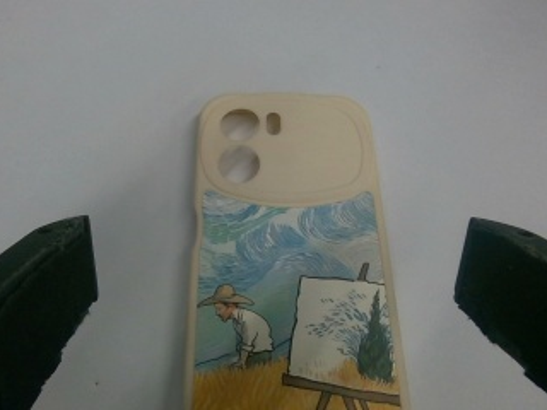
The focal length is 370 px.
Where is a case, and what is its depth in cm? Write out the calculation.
Location: (291, 282)
Endpoints: (195, 251), (387, 251)
Apparent size = 387 − 195 = 192 px
Physical size ≈ 8.1 cm
Distance = focal length × physical size ÷ apparent size = 370 × 8.1 ÷ 192 = 15.6 cm
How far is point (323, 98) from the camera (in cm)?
18.6
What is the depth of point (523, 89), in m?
0.203
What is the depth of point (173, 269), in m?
0.162
